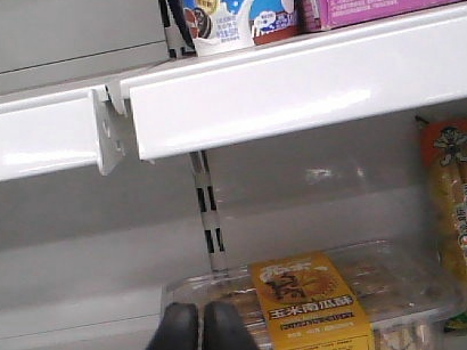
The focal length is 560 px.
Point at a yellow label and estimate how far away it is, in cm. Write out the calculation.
Position in the image: (319, 328)
Endpoints: (273, 347), (368, 321)
Span in the image = sqrt((368 - 273)**2 + (347 - 321)**2) = 98 px
Physical span ~ 7.3 cm
Depth = focal length * physical span / span in the image = 560 * 7.3 / 98 = 41.7 cm
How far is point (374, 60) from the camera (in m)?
0.205
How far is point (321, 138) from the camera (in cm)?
60.1
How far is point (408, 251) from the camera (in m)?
0.535
